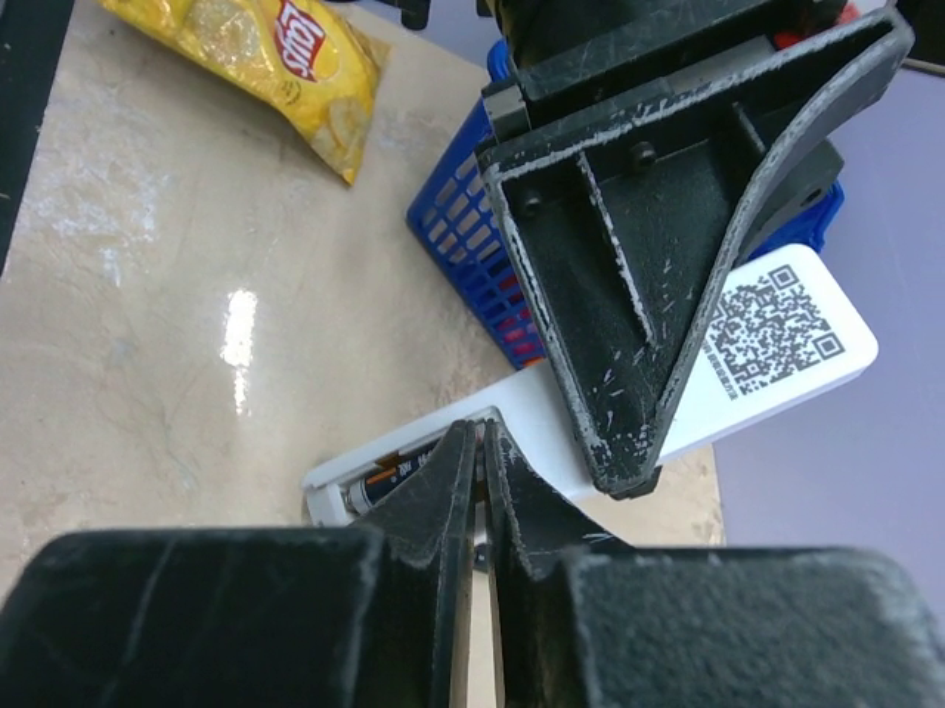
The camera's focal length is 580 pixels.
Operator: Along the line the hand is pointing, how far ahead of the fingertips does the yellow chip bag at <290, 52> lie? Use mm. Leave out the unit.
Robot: 412
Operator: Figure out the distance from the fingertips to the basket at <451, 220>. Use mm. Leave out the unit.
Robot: 374
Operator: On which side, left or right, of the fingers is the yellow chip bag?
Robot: left
